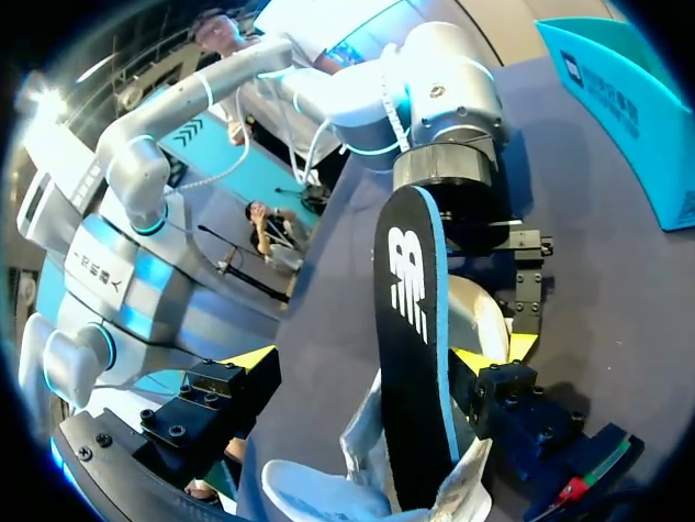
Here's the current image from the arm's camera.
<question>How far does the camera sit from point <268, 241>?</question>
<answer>roughly 192.3 centimetres</answer>
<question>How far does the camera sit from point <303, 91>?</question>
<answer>roughly 35.5 centimetres</answer>
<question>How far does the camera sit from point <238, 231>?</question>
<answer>roughly 211.3 centimetres</answer>
